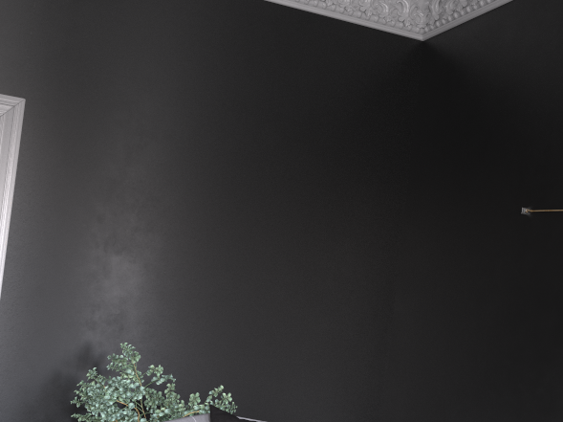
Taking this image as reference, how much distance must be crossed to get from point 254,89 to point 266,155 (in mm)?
456

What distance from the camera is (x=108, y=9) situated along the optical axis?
217 inches

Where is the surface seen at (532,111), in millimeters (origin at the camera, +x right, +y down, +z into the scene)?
(1487, -583, 5242)

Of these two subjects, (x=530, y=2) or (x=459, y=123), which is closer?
(x=530, y=2)

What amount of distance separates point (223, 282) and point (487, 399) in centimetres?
184

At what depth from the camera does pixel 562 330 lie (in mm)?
4697

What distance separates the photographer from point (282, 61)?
236 inches

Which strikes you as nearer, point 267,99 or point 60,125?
point 60,125

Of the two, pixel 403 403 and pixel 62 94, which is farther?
pixel 403 403

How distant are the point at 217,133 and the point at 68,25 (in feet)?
3.89

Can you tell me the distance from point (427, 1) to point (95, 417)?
383cm

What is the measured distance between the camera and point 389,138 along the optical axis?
632 cm

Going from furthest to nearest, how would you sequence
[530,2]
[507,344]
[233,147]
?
[233,147]
[530,2]
[507,344]

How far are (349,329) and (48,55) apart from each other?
9.10 ft

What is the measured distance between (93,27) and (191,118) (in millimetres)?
855

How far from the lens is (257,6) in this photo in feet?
19.5

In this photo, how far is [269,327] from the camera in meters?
5.82

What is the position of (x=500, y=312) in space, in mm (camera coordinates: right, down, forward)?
(1311, 613, 5181)

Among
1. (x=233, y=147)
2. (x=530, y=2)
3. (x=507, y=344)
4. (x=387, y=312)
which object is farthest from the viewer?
(x=387, y=312)

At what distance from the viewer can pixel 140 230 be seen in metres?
5.49

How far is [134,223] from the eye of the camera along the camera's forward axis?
548 cm

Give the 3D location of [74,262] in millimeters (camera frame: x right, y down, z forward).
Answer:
(-1315, 325, 5290)

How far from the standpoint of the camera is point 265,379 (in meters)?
5.78
